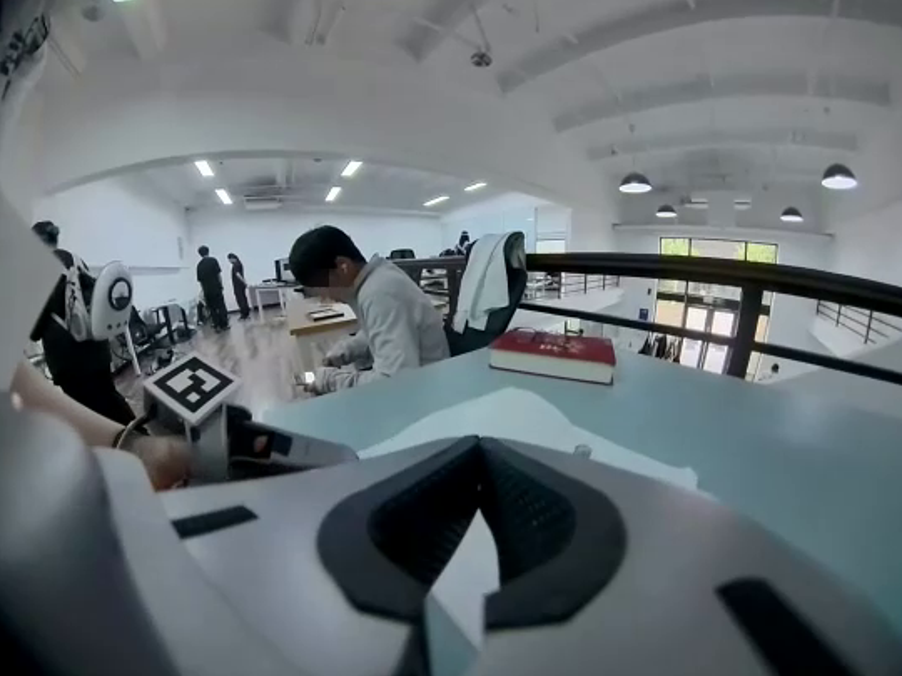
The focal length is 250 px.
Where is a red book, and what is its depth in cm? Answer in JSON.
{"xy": [553, 354], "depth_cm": 52.4}
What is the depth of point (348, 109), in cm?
203.9
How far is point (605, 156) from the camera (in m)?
4.374
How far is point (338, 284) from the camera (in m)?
0.737
